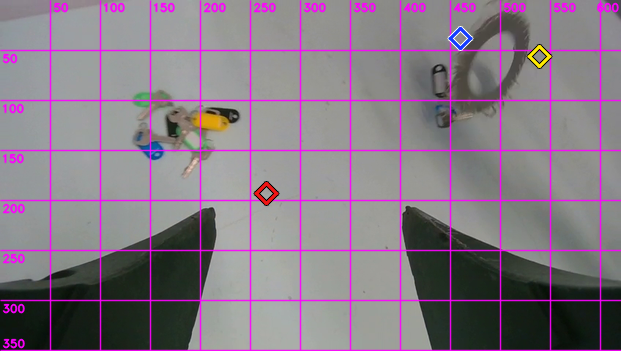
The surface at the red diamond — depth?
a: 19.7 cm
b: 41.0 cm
b
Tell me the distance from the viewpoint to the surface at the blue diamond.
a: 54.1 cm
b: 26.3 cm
a
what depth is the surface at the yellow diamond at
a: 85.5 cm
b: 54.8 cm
b
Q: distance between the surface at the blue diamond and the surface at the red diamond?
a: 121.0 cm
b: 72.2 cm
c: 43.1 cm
c
